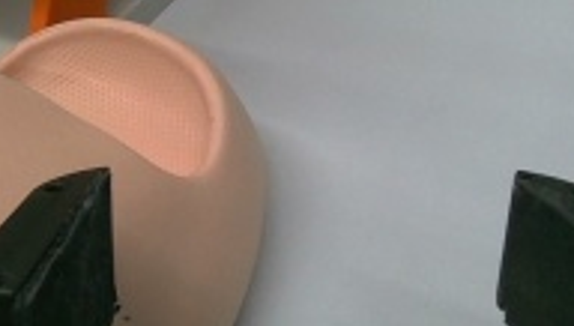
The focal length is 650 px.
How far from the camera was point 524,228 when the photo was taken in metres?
0.096

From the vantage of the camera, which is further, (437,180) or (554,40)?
(554,40)

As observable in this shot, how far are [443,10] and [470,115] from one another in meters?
0.063

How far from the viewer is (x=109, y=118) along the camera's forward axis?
0.615 ft

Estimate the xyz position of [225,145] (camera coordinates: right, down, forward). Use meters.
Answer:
(-0.016, -0.004, 0.163)

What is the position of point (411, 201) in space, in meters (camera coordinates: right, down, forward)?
(0.036, 0.011, 0.191)

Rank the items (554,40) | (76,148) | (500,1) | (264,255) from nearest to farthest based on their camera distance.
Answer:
(76,148)
(264,255)
(554,40)
(500,1)

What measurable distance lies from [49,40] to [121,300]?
0.373 feet

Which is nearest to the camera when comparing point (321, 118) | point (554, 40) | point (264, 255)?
point (264, 255)

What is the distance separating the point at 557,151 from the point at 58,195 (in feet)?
0.532

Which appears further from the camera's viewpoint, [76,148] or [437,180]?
[437,180]

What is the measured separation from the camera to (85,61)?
19.3cm

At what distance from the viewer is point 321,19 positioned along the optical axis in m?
0.262

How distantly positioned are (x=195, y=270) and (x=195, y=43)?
0.136 m

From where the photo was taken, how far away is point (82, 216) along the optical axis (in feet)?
0.276

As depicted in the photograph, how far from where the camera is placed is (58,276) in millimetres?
74

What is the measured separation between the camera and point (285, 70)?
240 millimetres

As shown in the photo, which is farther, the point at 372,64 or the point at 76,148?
the point at 372,64

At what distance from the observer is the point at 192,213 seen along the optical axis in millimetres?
145

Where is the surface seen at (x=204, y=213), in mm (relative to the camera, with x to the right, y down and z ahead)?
(-19, 12, 148)

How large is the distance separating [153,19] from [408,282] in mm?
160

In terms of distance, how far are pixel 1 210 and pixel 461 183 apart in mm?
137

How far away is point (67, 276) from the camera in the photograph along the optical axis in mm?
77
